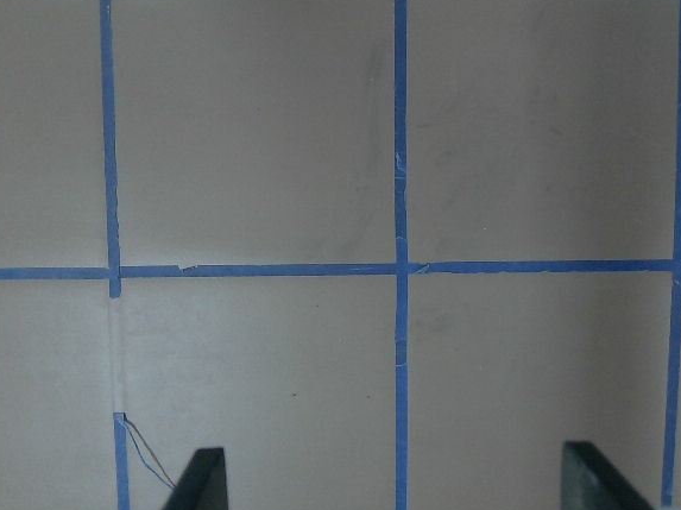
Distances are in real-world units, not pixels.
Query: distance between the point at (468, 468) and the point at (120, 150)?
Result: Best guess: 40.7 centimeters.
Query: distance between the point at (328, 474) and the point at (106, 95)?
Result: Best guess: 37.6 centimeters.
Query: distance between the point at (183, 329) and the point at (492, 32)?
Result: Best guess: 36.1 centimeters.
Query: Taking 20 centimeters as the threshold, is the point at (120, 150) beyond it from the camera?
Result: yes
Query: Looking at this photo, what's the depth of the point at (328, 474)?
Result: Its depth is about 48.8 centimeters.
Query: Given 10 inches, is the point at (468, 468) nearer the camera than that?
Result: no
